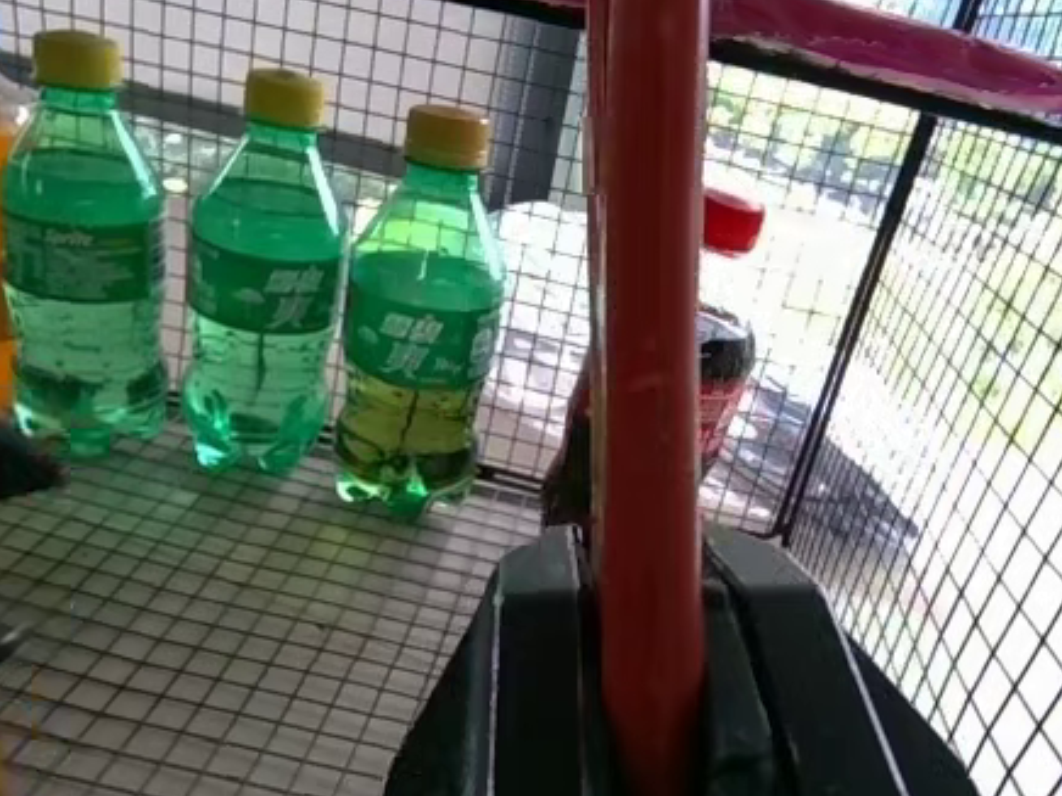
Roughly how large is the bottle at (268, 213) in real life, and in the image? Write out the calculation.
True size ≈ 14.8 cm
Opposite edges: (257, 465), (275, 71)
Size in pixels = sqrt((275 - 257)^2 + (465 - 71)^2) = 394 px
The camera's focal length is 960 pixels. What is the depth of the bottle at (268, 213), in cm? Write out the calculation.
Distance = focal length * true size / size in pixels = 960 * 14.8 / 394 = 36.1 cm
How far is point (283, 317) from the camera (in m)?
0.356
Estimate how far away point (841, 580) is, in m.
0.401
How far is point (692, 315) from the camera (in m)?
0.063
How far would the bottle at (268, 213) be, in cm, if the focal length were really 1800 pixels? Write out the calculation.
Distance = focal length * true size / size in pixels = 1800 * 14.8 / 394 = 67.6 cm
